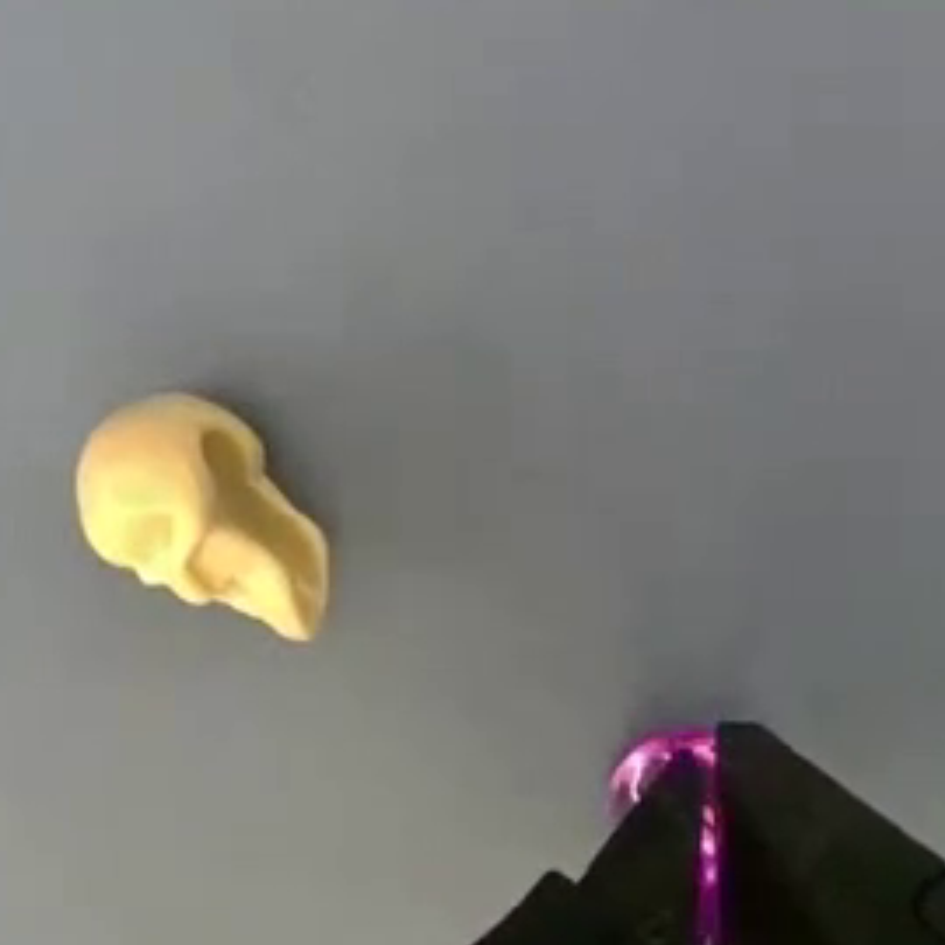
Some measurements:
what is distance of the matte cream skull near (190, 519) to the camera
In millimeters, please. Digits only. 95
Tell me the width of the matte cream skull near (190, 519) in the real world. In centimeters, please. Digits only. 2.2
